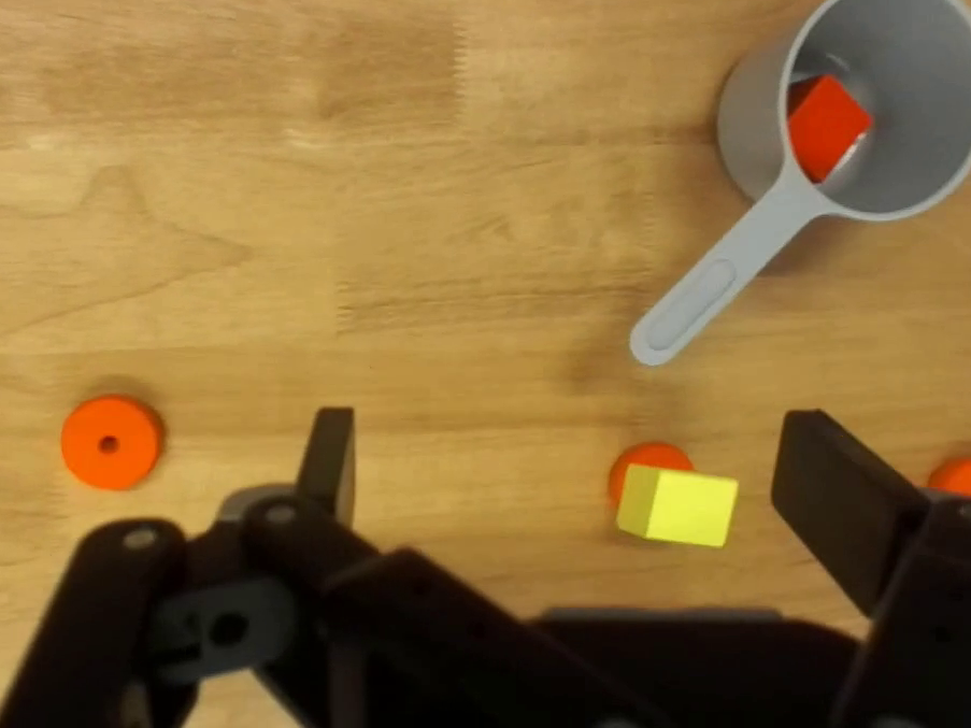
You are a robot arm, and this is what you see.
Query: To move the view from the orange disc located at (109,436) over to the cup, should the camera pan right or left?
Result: right
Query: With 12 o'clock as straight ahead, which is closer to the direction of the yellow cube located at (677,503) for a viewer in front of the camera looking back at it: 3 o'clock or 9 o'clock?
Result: 9 o'clock
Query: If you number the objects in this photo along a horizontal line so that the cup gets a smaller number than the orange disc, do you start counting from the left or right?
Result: right
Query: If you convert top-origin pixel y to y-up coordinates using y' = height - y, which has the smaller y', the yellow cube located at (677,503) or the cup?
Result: the yellow cube
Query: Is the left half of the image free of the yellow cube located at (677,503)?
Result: yes
